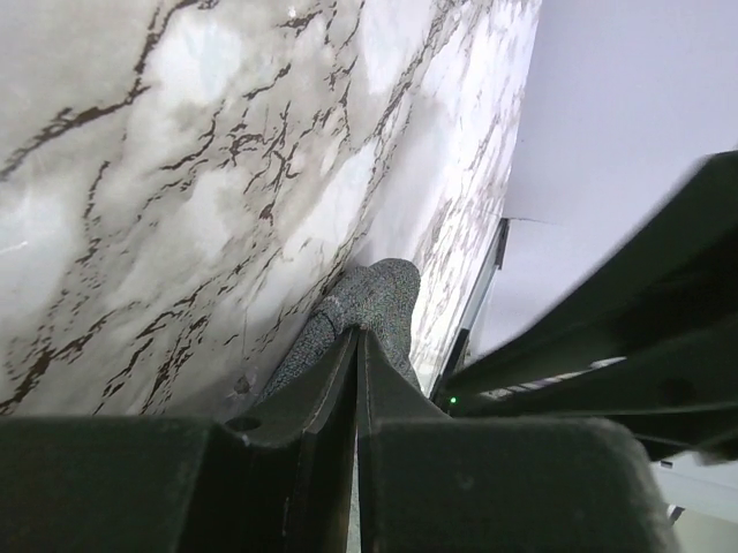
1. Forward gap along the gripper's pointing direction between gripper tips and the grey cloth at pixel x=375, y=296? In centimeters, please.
1.5
